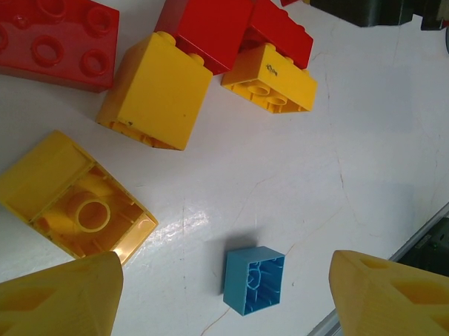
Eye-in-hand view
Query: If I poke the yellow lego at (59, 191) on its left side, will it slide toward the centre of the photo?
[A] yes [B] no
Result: [A]
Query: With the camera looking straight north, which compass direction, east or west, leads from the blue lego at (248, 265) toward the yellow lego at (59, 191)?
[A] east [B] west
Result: [B]
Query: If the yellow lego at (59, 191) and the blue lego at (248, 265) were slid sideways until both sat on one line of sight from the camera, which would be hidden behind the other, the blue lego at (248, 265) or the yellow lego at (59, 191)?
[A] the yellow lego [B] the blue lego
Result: [B]
